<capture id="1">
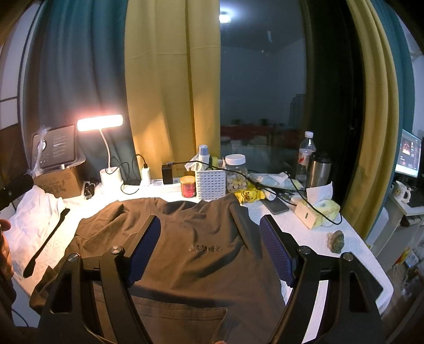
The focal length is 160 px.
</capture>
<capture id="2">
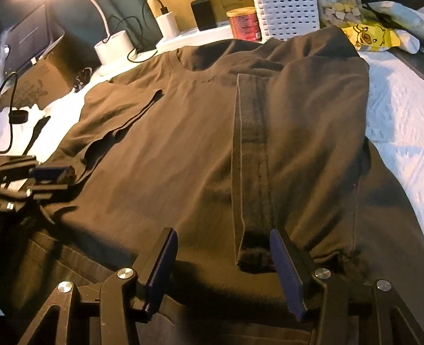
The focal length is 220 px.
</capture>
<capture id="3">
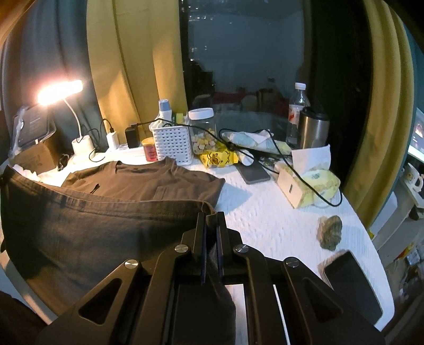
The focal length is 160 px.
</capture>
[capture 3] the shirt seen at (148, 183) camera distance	367 mm
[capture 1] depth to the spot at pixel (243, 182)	516 mm
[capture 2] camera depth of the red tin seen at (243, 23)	298 mm
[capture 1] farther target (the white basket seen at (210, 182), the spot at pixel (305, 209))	The white basket seen at (210, 182)
